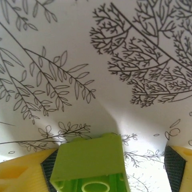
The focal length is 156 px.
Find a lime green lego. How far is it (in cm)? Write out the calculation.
Position in the image: (88, 163)
Edges: (54, 162), (124, 162)
Span in pixels = 124 - 54 = 70 px
Actual span ≈ 3.4 cm
Depth = focal length · actual span / span in pixels = 156 · 3.4 / 70 = 7.6 cm
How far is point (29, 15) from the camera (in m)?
0.05
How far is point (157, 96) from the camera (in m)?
0.07
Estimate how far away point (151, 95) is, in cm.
7.1
